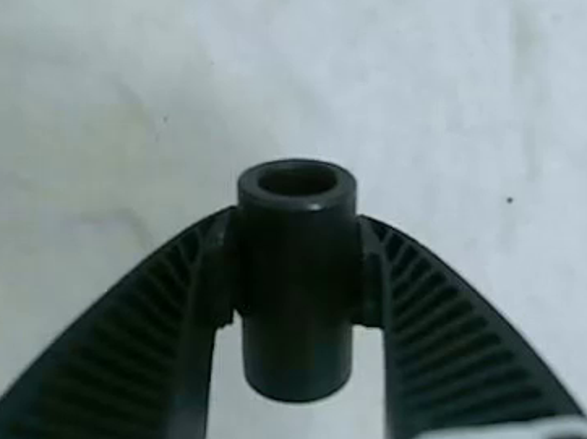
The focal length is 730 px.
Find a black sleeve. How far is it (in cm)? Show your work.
Location: (297, 290)
Endpoints: (298, 159), (298, 402)
Apparent size = 402 − 159 = 243 px
True size ≈ 4.1 cm
Distance = focal length × true size ÷ apparent size = 730 × 4.1 ÷ 243 = 12.3 cm
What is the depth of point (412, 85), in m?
0.15
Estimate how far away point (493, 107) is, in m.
0.15
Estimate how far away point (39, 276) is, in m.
0.15
